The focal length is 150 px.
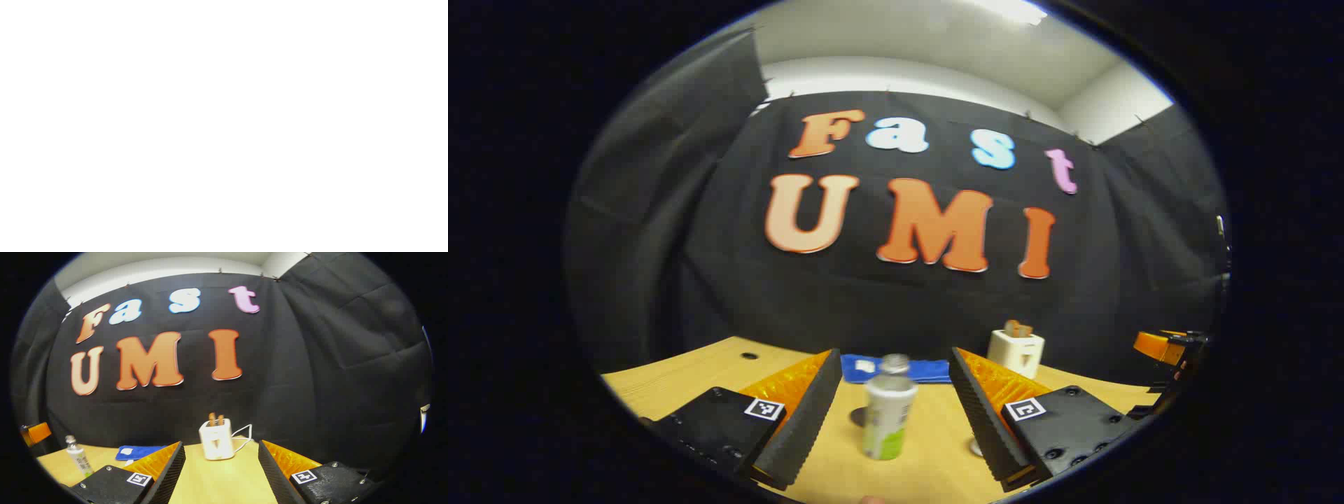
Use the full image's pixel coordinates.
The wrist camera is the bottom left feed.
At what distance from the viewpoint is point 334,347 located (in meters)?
0.626

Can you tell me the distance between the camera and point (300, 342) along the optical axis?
0.746 metres

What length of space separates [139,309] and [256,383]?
91.2cm

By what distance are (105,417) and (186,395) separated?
0.520 meters

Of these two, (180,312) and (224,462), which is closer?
(224,462)

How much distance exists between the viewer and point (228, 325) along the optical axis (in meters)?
0.846

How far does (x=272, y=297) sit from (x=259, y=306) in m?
0.146

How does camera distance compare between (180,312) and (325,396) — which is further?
(180,312)

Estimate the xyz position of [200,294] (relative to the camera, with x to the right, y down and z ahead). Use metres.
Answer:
(-0.154, -0.635, 0.795)

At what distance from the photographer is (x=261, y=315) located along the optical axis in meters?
0.925

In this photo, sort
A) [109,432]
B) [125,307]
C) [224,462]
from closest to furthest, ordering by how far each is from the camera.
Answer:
[224,462] → [109,432] → [125,307]

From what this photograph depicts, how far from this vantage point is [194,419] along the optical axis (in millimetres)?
729

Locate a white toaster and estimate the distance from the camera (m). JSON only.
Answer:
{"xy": [217, 438], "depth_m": 0.496}

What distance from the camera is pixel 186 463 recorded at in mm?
477

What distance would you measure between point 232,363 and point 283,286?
0.904 m

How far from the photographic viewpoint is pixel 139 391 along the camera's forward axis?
0.646 m

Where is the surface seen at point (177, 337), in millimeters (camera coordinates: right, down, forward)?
(-255, -259, 731)

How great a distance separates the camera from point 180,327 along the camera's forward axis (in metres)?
0.759
